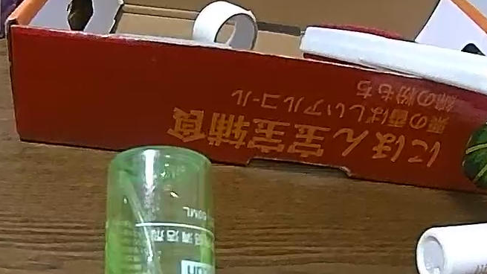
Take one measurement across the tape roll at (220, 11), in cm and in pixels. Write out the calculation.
Physical size ~ 4.7 cm
Edge pixels: (196, 18), (257, 29)
Size in pixels = sqrt((257 - 196)**2 + (29 - 18)**2) = 62 px
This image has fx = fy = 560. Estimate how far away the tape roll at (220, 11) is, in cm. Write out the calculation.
Depth = focal length * physical size / size in pixels = 560 * 4.7 / 62 = 42.5 cm
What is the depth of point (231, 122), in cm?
29.1
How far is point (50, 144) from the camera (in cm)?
31.2
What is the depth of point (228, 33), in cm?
45.4
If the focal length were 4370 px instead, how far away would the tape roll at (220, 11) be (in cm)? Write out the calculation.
Depth = focal length * physical size / size in pixels = 4370 * 4.7 / 62 = 331.3 cm
